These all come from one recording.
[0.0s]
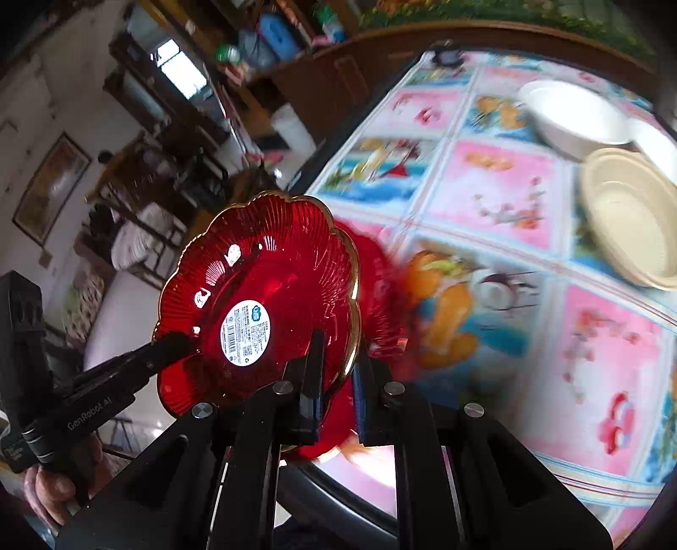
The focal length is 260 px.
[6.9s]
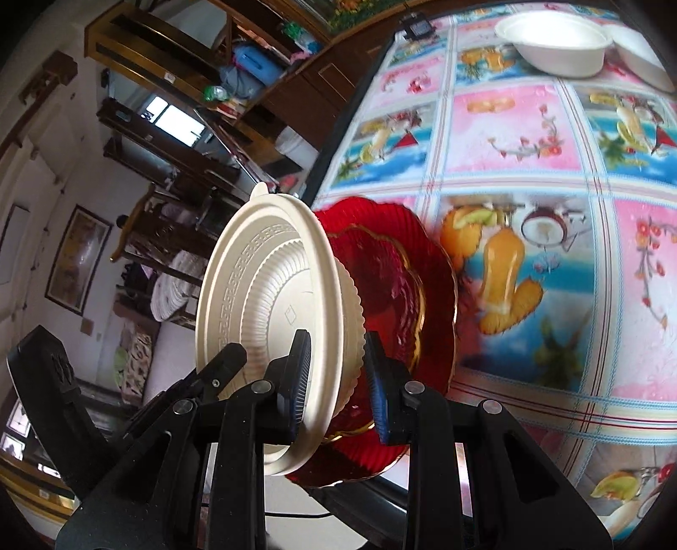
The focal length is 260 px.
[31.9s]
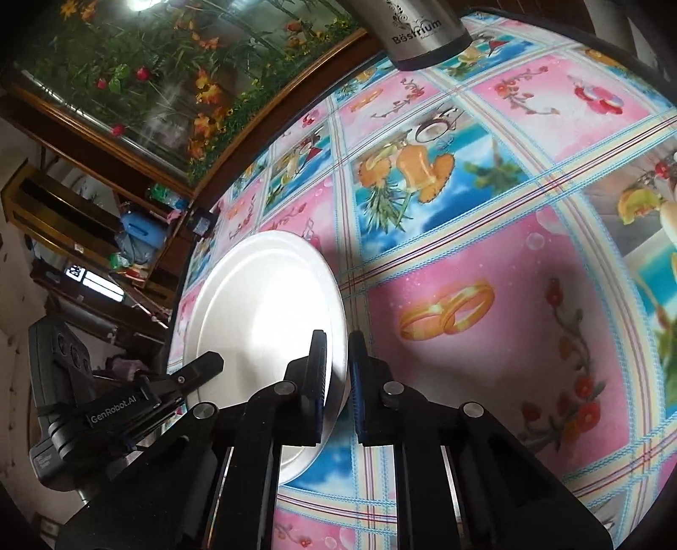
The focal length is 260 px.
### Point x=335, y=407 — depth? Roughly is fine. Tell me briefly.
Depth: 0.1 m.

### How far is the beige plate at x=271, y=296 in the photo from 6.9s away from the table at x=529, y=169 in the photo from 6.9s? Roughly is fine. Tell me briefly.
It comes to 0.2 m.

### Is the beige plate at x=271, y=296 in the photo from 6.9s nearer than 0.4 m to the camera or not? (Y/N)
Y

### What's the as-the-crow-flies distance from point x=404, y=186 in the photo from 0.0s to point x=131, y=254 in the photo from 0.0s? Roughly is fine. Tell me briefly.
About 1.6 m, straight-line.

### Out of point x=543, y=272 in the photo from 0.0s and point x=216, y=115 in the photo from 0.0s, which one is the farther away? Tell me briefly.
I'd go with point x=216, y=115 in the photo from 0.0s.

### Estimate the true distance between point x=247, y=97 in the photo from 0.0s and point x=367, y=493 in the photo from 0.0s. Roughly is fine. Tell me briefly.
roughly 2.3 m

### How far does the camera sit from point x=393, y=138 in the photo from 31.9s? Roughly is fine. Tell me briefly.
Point x=393, y=138 in the photo from 31.9s sits about 0.2 m away.

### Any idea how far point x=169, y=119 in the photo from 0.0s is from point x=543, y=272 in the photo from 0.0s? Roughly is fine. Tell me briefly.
Estimated: 4.3 m.

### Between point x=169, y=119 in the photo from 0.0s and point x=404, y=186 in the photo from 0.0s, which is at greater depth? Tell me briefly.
My answer is point x=169, y=119 in the photo from 0.0s.

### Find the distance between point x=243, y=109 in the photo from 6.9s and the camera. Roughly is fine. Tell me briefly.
Somewhere near 1.5 m.

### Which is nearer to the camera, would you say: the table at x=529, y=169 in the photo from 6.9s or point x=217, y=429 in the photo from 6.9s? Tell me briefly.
Point x=217, y=429 in the photo from 6.9s, by the look of it.

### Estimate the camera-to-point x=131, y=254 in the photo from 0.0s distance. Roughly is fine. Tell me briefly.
Around 1.2 m.

